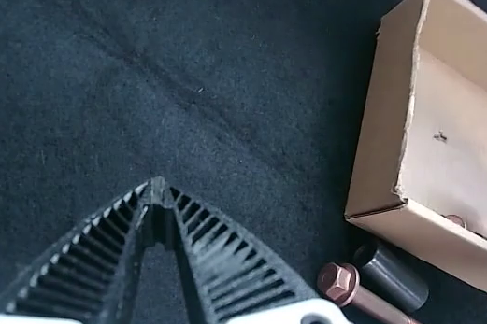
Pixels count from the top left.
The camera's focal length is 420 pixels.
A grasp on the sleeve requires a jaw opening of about 1.9 centimeters.
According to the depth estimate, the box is 22.1 centimeters from the camera.
